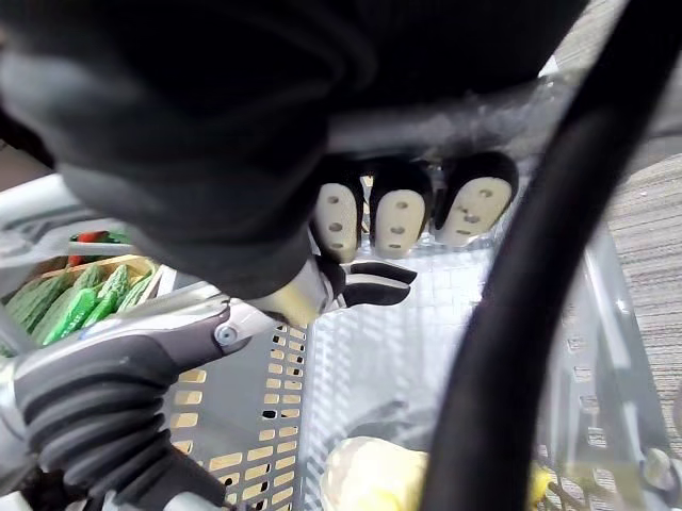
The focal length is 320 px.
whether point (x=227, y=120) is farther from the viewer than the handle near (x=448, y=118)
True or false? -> False
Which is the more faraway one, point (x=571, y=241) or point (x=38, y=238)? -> point (x=38, y=238)
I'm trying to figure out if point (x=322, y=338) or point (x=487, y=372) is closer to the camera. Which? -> point (x=487, y=372)
